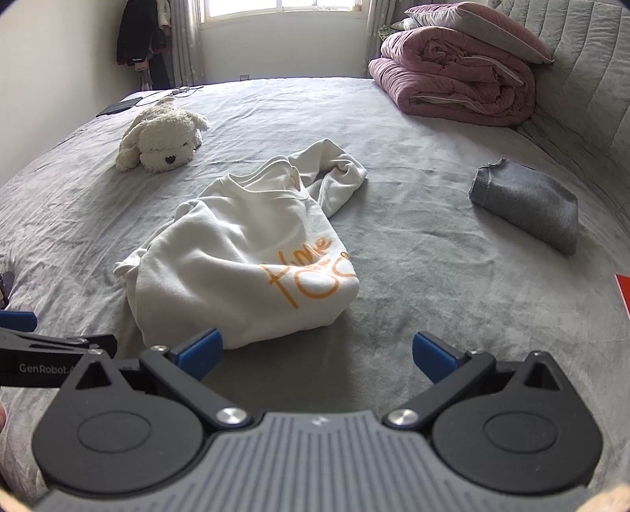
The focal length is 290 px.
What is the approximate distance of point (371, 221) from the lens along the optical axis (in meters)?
0.387

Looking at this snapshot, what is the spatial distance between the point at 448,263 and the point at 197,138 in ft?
1.907

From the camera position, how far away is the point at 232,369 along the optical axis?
22.9 cm

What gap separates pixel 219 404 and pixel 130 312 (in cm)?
27.5

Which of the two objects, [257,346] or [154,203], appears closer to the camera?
[257,346]

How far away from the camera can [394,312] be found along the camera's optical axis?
273 mm

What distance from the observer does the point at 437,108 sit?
772mm

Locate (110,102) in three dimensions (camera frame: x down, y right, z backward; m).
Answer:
(-1.314, -1.715, -1.704)

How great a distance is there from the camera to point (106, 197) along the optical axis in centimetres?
45.6

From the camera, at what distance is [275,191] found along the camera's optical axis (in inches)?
12.45

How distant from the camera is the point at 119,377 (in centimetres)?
6.2

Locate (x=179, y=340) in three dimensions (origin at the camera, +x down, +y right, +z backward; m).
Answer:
(0.063, -0.111, -0.212)

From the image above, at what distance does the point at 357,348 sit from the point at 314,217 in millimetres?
159

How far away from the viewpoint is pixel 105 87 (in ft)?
5.206

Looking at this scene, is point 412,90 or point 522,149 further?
point 412,90

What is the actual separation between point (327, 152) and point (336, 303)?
1.031ft

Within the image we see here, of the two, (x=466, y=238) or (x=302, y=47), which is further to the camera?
(x=302, y=47)
